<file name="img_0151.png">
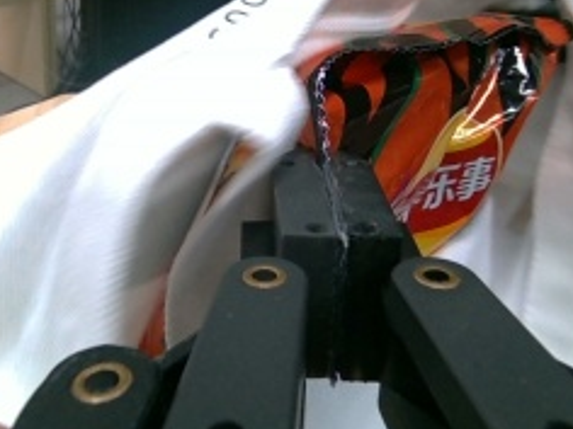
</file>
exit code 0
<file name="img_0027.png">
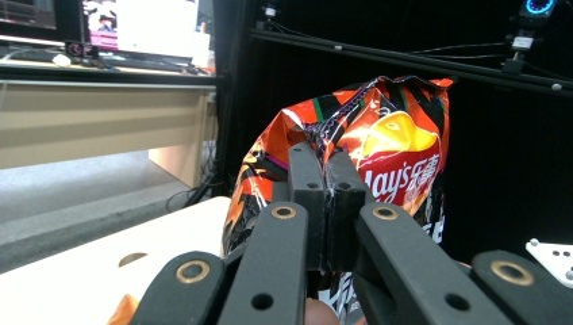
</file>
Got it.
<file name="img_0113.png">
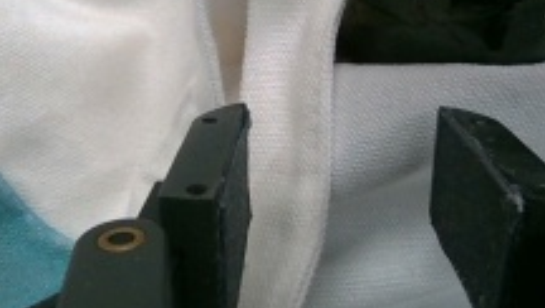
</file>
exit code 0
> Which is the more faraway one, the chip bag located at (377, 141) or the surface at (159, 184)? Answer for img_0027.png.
surface at (159, 184)
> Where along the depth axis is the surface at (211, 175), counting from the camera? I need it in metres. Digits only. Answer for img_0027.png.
1.64
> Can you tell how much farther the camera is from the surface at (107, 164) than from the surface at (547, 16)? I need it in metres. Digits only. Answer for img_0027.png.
1.28
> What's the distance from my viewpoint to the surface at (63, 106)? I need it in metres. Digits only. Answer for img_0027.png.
1.26
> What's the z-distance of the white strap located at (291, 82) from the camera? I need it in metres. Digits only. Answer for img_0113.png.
0.11
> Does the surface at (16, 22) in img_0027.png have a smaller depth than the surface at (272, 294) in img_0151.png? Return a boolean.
False
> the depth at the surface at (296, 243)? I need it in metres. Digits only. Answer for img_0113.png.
0.10
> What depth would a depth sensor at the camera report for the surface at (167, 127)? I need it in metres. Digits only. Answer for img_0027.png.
1.71
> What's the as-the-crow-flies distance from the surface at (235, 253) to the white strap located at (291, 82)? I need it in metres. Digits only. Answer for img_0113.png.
0.04
